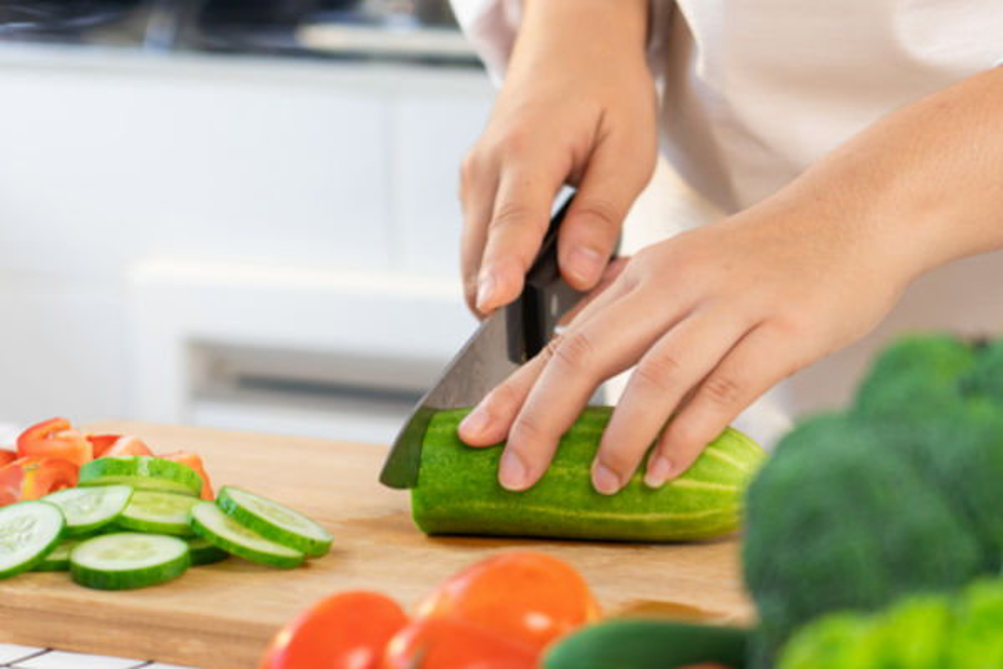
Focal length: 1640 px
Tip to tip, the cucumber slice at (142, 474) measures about 5 centimeters.
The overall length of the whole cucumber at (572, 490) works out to 14 centimeters.
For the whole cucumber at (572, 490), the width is 6 centimeters.
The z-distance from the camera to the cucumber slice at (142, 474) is 70 centimeters.
